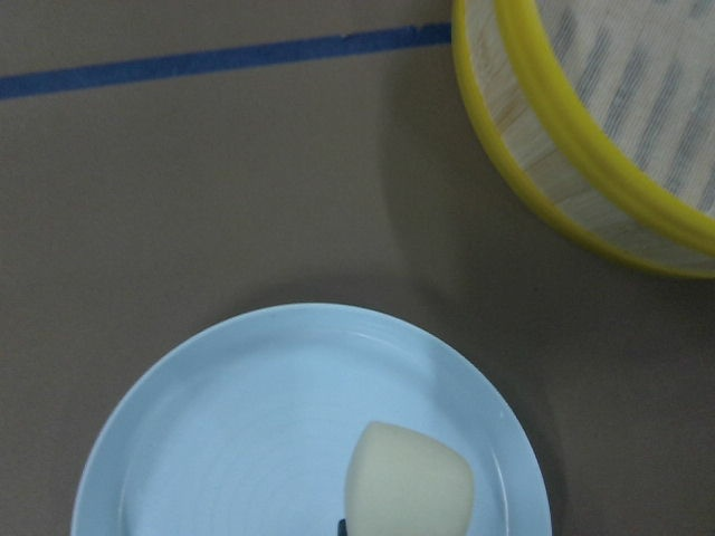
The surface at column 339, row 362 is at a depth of 21.8 centimeters.
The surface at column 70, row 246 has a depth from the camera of 22.4 centimeters.
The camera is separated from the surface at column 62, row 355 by 22.1 centimeters.
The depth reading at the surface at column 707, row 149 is 20.8 centimeters.
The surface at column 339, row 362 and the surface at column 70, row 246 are 12.6 centimeters apart.
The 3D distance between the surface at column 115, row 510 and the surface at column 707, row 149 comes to 27.9 centimeters.
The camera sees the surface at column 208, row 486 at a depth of 21.4 centimeters.
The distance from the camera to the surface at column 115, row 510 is 20.7 centimeters.
